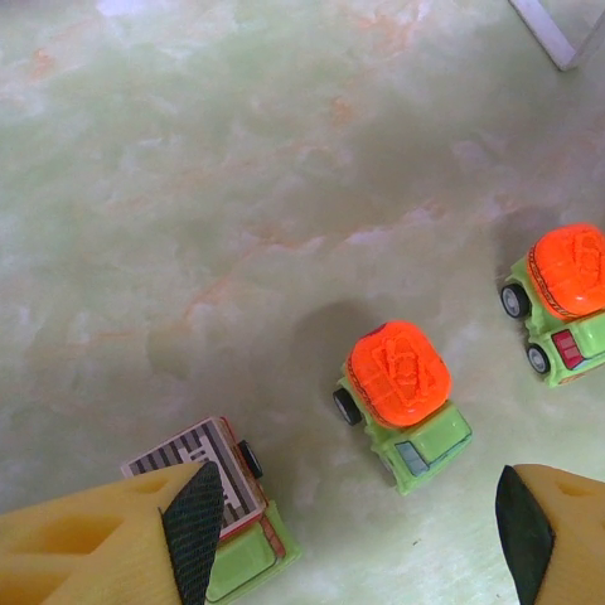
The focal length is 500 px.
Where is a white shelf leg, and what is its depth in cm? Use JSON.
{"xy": [566, 57], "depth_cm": 22.5}
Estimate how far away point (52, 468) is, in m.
0.157
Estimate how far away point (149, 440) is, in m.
0.162
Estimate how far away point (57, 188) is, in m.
0.184
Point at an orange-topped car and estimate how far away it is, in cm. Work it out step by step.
Pixel: (396, 383)
Edge pixels: (358, 342), (448, 462)
Span in pixels = √((448 - 358)² + (462 - 342)²) = 150 px
Actual span ≈ 4.5 cm
Distance = focal length × actual span / span in pixels = 500 × 4.5 / 150 = 15.0 cm
